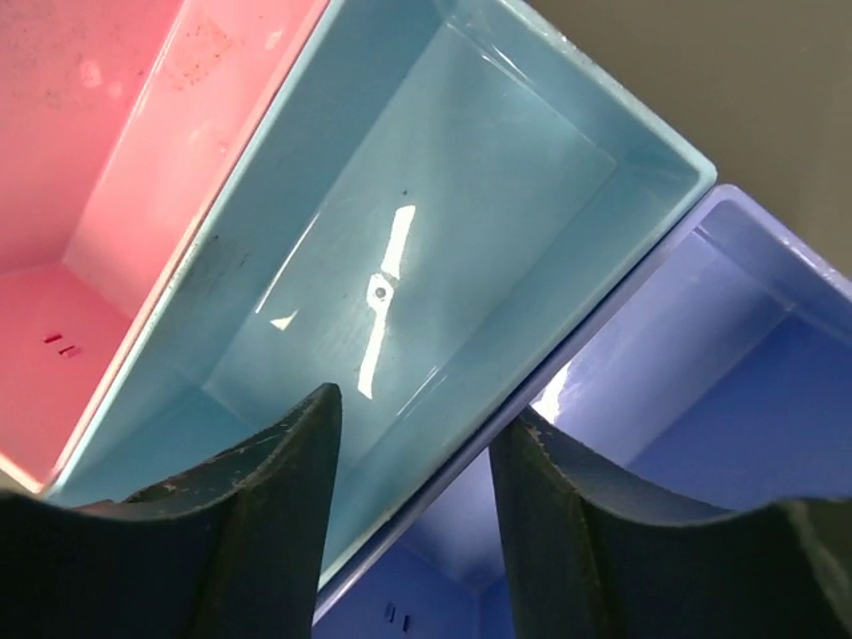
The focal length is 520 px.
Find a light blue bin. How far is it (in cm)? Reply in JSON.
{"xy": [445, 167], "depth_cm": 16.4}
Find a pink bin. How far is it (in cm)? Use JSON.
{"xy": [135, 100], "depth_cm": 17.2}
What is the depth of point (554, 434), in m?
0.10
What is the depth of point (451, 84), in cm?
15.7
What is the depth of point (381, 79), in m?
0.14
